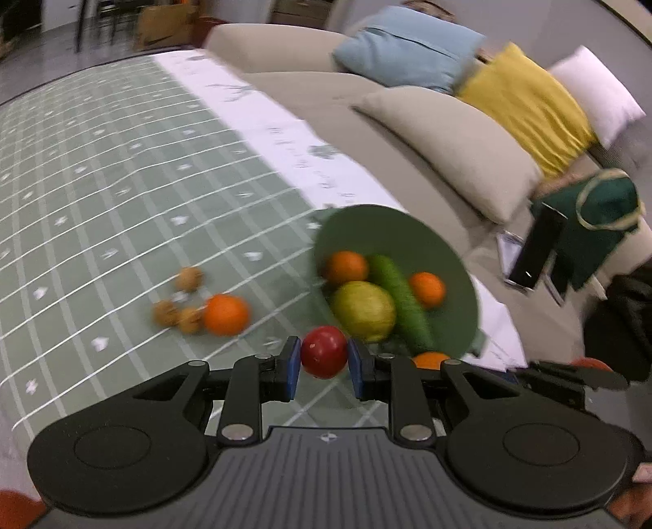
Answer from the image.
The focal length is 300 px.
<question>How far does the camera sit from the point at (422,33) in centimetres?</question>
<answer>80.0 centimetres</answer>
<question>Of the point at (220,225) and the point at (346,298), which one is farther from the camera?</question>
<answer>the point at (220,225)</answer>
<question>Tell me the distance between the point at (450,193) and the point at (507,40). (Unit: centimetres)</question>
<answer>85.3 centimetres</answer>
<question>Checking: how far is the point at (315,380) from my camera right now in centimetres?</question>
<answer>28.4 centimetres</answer>
<question>Straight-line distance, the point at (220,225) to the point at (346,298) in centimetres?</question>
<answer>18.2 centimetres</answer>
<question>distance from camera to the point at (397,318) in centimetres?</question>
<answer>31.7 centimetres</answer>
<question>Using depth, how far is the point at (315,380) from the point at (422,33) in centimetres?</question>
<answer>114.6 centimetres</answer>
<question>Is the point at (507,40) nearer to the point the photo was taken from than the point at (450,193)? (yes/no)</question>
<answer>no</answer>
